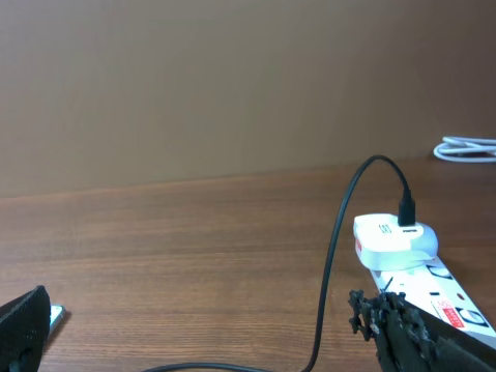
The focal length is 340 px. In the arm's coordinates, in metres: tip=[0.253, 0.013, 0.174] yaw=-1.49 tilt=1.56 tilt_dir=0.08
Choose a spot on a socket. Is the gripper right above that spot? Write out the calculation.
Socket: pixel (407, 248)
Where the gripper would land: below the picture
Offset right in the picture ≈ 0.161 m
Offset up in the picture ≈ 0.184 m
Picture right, in the arm's axes = (cos(yaw), sin(yaw)) = (cos(-1.49), sin(-1.49)) = (0.081, -0.997)
Picture up, in the arm's axes = (-sin(yaw), cos(yaw)) = (0.997, 0.081)
Move = offset right × picture right + offset up × picture up = 0.161 × (0.081, -0.997) + 0.184 × (0.997, 0.081) = (0.196, -0.146) m
Target = tip + move = (0.253, 0.013) + (0.196, -0.146) = (0.449, -0.133) m
Distance to move = √(0.196² + (-0.146)²) = 0.244 m
Lined up (within 0.02 m)? 0.244 ≥ 0.02, so no
